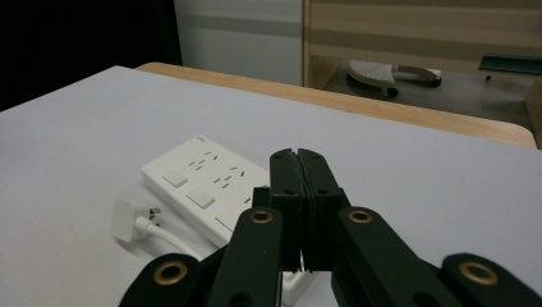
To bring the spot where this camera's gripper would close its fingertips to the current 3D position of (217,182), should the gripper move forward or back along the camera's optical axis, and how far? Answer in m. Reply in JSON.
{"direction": "forward", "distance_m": 0.168}

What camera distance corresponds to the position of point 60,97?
0.53 m

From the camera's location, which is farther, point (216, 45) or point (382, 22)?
point (216, 45)

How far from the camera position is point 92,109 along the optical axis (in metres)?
0.48

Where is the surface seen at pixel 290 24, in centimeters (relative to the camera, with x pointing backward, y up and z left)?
(-141.5, 65.5, -10.4)

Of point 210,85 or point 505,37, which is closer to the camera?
point 210,85

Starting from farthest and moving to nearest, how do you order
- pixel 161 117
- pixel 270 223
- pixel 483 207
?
pixel 161 117 → pixel 483 207 → pixel 270 223

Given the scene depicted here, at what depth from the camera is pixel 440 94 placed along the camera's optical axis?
170.3 cm

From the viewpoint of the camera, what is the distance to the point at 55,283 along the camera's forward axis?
22.9 cm

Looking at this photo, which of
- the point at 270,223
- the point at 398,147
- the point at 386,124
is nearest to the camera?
the point at 270,223

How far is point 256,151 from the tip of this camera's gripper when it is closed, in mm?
248

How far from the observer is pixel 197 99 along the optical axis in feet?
1.61

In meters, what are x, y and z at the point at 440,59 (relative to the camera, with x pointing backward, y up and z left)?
(-1.279, 0.435, -0.788)

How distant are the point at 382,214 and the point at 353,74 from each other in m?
1.72

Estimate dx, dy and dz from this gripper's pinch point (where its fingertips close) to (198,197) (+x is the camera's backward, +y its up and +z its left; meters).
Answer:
(-0.151, -0.035, 0.077)

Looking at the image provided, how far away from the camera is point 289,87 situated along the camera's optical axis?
55.1cm

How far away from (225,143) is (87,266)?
202 mm

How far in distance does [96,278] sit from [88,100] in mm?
398

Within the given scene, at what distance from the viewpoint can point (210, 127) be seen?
0.41m

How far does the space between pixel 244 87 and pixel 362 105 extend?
23.1cm

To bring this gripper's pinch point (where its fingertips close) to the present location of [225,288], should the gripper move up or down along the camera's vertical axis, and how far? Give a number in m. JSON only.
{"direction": "down", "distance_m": 0.017}

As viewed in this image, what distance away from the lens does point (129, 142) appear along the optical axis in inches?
15.40

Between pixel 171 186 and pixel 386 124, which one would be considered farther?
pixel 386 124

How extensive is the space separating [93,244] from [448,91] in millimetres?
1992

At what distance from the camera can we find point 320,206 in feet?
0.25

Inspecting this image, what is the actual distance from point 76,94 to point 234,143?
0.39 metres

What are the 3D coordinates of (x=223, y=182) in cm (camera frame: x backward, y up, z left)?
(-28.0, -2.9, 4.8)
